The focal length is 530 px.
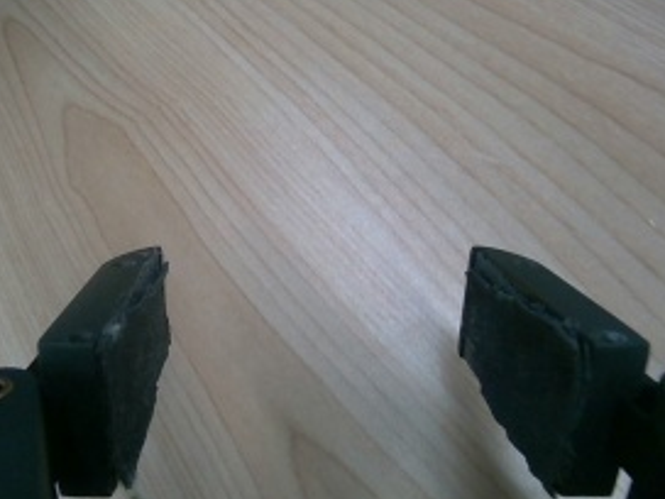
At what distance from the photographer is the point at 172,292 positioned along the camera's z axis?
133 mm

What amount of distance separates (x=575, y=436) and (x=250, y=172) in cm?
10.4

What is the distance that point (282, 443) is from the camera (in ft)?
0.38

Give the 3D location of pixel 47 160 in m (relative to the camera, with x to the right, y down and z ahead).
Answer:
(-0.089, -0.028, 0.157)

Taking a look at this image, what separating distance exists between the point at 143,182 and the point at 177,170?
0.035ft

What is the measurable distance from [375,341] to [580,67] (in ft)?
0.31

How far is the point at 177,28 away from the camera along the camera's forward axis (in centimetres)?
17.7

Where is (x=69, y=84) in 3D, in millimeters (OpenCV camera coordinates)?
(-89, -56, 170)

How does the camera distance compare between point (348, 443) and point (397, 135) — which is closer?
point (348, 443)

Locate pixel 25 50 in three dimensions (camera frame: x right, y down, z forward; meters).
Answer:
(-0.111, -0.072, 0.181)

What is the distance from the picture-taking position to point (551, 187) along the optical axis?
137 mm

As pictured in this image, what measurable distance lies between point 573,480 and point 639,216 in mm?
81

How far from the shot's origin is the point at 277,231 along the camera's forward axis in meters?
0.14

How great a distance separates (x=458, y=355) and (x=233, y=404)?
51 mm

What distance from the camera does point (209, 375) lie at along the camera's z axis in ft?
0.40

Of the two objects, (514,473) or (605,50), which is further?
(605,50)

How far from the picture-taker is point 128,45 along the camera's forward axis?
0.18 m

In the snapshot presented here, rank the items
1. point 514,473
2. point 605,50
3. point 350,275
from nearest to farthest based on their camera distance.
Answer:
1. point 514,473
2. point 350,275
3. point 605,50

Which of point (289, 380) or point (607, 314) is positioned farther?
point (289, 380)

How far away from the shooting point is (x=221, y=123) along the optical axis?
0.513ft

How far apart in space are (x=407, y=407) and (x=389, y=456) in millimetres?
11

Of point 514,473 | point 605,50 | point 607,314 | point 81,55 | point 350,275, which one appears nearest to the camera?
point 607,314

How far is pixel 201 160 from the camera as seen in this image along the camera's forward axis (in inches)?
5.94
